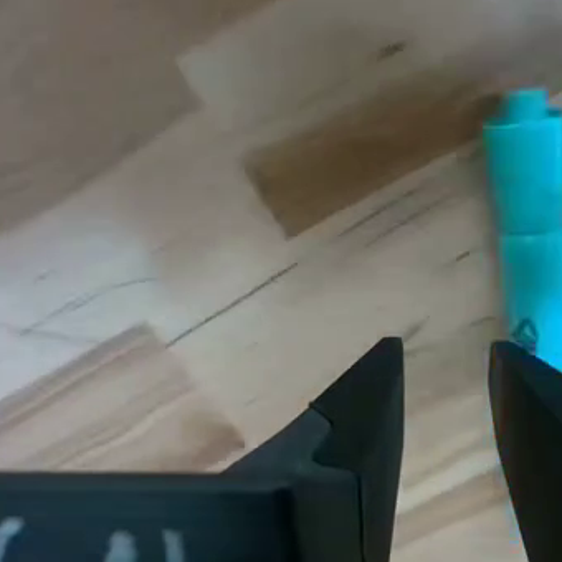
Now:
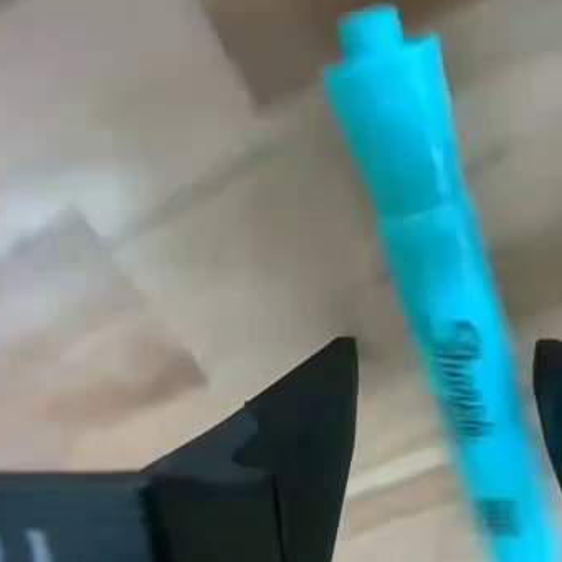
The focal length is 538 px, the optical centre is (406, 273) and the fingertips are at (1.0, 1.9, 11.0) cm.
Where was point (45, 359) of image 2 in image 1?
[111, 438]
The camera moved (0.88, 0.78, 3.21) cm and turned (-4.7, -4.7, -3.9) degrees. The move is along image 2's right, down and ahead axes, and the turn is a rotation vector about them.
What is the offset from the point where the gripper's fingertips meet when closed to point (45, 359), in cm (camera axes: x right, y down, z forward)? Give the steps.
Match in image 1: (111, 438)
Lens distortion: small
Corrected for the turn = (111, 438) rotated by (4.7, 4.7, 3.9) degrees = (163, 368)
Parallax in x = 163 − 45 = 118 px
Pixels from centre = 163 − 406 = -243 px
Depth = (focal length × move right − pixels from centre × move ahead) ÷ parallax = (538 × 0.88 − (-243) × 3.21) ÷ 118 = (473.44 − (-780.03)) ÷ 118 = 1253.47 ÷ 118 = 10.6 cm
Right of the camera = (x − centre x) × depth ÷ focal length = (45 − 406) × 10.6 ÷ 538 = -7.1 cm
Down from the camera = (y − centre y) × depth ÷ focal length = (359 − 273) × 10.6 ÷ 538 = 1.7 cm
From the fingertips = (right, down, depth) − fingertips = (-7.1, 1.7, 10.6) − (1.0, 1.9, 11.0) = (-8.1, -0.2, -0.4) cm
If I closed now, would that point be between the fingertips? no
